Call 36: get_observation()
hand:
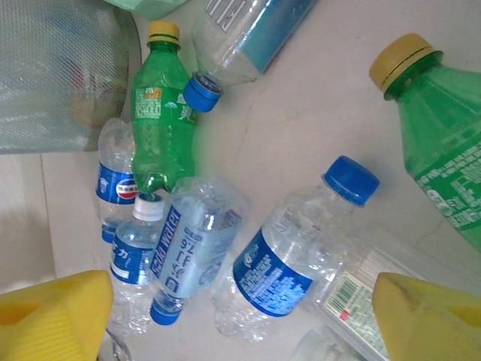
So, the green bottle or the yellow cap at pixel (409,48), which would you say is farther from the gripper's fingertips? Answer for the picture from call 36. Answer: The green bottle
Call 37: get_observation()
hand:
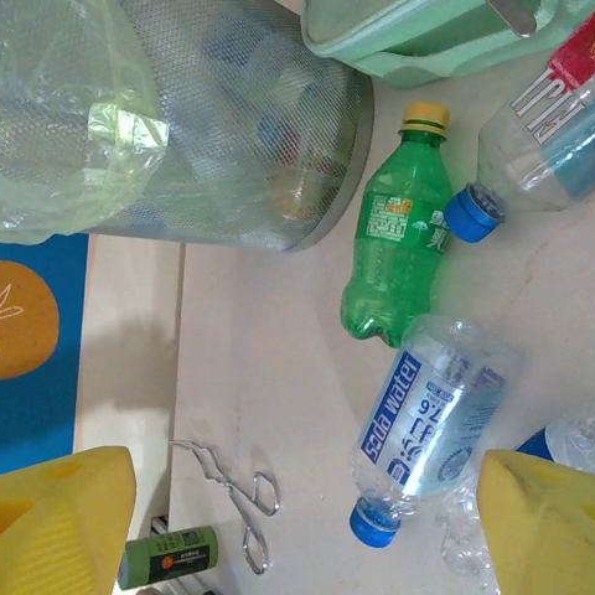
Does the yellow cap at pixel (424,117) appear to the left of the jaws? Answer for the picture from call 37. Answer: No
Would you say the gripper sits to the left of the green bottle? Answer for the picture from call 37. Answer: Yes
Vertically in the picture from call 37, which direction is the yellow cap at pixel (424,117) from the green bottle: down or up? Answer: Up
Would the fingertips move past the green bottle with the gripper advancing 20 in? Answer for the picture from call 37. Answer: Yes
